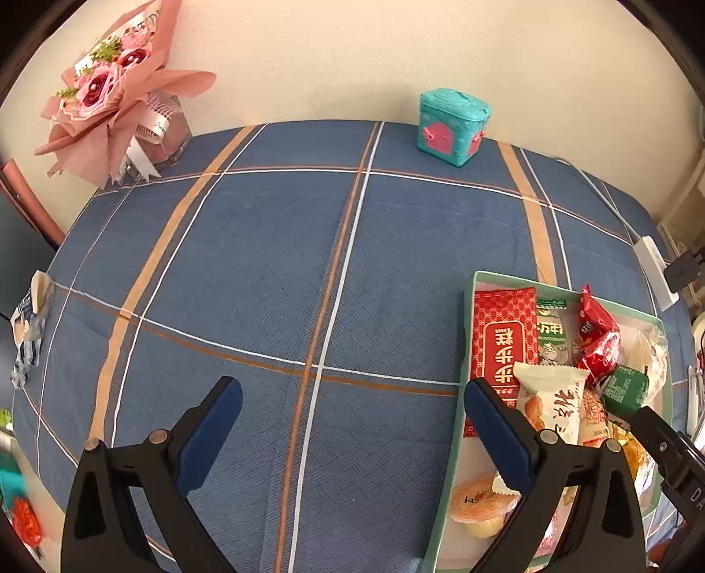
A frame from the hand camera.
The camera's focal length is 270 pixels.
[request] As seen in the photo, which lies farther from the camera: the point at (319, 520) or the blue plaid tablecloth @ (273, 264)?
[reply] The blue plaid tablecloth @ (273, 264)
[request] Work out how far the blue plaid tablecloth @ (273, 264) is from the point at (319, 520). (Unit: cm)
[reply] 21.8 centimetres
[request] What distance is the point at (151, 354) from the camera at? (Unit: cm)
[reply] 20.6 centimetres
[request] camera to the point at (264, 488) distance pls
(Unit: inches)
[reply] 6.2 inches
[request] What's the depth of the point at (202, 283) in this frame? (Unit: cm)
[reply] 23.7 centimetres
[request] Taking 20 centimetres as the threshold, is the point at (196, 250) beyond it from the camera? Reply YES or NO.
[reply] YES
